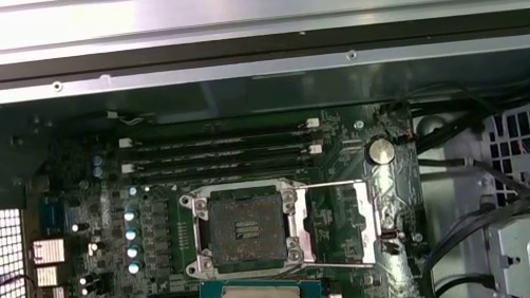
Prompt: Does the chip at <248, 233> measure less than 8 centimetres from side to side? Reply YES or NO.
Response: YES

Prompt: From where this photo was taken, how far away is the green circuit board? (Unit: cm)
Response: 34.0 centimetres

